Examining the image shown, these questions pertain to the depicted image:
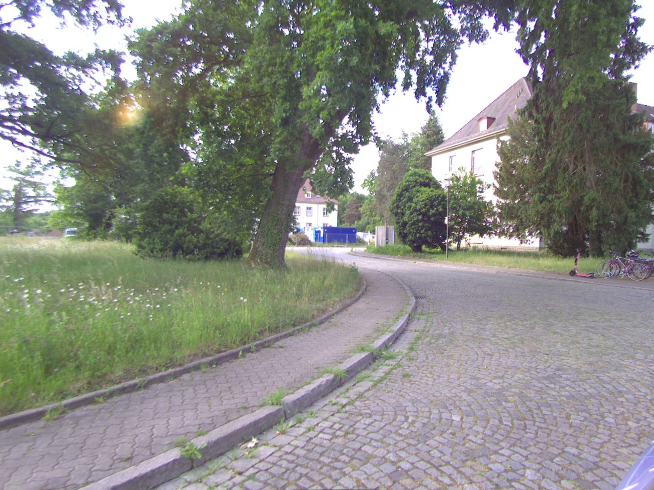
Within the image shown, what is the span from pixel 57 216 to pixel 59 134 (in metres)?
26.8

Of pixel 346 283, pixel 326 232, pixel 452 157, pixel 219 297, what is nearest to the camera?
pixel 219 297

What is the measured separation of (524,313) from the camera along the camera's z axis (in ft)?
27.1

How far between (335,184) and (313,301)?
2263 mm

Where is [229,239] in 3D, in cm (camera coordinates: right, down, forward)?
(-474, -25, 1991)

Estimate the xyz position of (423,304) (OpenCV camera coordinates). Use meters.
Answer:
(2.32, 1.39, 9.71)

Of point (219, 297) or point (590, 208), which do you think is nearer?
point (219, 297)

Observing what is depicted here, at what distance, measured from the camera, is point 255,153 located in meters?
12.1

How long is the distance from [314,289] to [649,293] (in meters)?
9.52

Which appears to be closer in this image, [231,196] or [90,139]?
[231,196]

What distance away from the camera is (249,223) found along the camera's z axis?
14.3 meters

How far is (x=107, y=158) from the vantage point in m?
20.5

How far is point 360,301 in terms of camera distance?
9.23 m

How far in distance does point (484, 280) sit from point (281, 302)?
9.86m

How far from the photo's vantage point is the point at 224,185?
15774 mm

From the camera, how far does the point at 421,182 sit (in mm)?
31972

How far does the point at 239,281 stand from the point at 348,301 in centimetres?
283

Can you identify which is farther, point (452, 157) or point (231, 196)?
point (452, 157)

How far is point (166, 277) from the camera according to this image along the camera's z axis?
9.48 m

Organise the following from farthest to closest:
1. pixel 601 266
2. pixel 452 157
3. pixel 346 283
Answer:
1. pixel 452 157
2. pixel 601 266
3. pixel 346 283

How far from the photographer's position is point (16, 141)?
20.6 m

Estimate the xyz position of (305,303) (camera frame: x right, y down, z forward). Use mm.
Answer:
(-396, 1076, 7760)

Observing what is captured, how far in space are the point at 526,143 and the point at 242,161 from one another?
1941 cm
